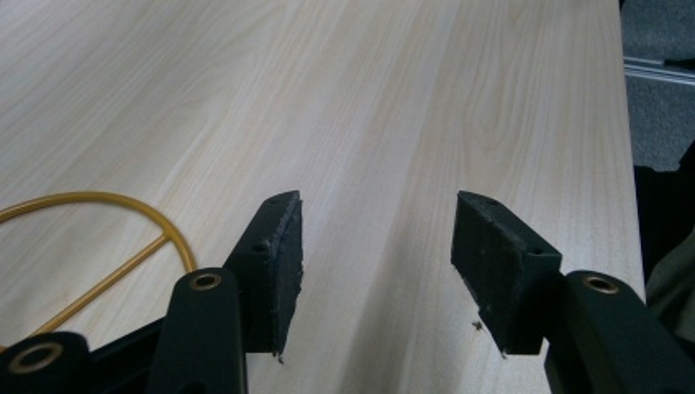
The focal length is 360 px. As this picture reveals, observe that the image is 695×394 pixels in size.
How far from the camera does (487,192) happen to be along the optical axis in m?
0.177

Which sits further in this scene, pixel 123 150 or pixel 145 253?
pixel 123 150

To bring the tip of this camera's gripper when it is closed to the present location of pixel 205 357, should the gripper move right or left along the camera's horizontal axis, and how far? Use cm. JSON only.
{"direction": "left", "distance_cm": 3.0}

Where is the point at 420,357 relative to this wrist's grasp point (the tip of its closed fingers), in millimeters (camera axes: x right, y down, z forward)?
(19, 55, 26)

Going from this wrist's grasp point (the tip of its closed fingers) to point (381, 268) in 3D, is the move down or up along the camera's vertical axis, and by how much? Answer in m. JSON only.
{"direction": "down", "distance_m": 0.024}

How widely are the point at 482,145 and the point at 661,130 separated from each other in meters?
1.265

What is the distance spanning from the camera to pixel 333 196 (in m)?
0.180

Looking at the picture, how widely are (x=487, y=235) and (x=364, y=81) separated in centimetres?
16.2

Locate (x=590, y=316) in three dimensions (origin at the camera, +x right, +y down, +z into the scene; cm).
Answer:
(4.2, 2.0, 6.0)

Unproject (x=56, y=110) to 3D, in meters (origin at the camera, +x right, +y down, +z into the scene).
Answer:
(-0.186, -0.055, 0.225)

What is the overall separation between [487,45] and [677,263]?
196mm

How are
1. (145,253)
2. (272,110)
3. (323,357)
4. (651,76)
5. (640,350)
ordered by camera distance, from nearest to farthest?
(640,350), (323,357), (145,253), (272,110), (651,76)

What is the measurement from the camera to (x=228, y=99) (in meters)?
0.222

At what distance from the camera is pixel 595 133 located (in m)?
0.193

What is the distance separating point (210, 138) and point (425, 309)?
14.9cm

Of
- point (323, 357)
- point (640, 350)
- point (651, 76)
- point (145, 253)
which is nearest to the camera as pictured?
point (640, 350)

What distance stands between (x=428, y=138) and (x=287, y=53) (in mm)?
117

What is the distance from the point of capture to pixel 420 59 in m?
0.232

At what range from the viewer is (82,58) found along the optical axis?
253 mm

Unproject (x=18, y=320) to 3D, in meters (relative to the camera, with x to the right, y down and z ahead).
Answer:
(-0.144, 0.054, 0.155)

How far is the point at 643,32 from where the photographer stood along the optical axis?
52.74 inches

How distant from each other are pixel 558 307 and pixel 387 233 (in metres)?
0.099

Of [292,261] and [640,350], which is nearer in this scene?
[640,350]

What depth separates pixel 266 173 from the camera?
0.190 metres

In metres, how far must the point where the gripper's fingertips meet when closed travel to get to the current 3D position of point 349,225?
0.059

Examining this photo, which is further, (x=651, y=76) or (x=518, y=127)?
(x=651, y=76)

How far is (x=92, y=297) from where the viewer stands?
158 mm
